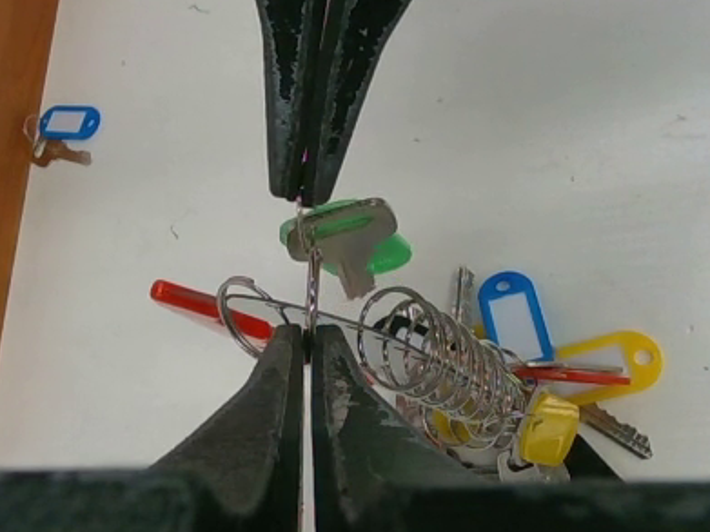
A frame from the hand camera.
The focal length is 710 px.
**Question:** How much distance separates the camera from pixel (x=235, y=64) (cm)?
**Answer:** 37.9 cm.

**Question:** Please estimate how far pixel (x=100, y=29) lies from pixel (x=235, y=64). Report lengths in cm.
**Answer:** 11.8 cm.

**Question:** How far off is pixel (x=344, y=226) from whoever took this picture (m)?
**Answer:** 0.137 m.

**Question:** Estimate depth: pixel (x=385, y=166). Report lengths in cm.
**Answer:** 32.3 cm.

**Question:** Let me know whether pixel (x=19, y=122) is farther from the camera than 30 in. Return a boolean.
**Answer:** False

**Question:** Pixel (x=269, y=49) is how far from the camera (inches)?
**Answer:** 4.1 in.

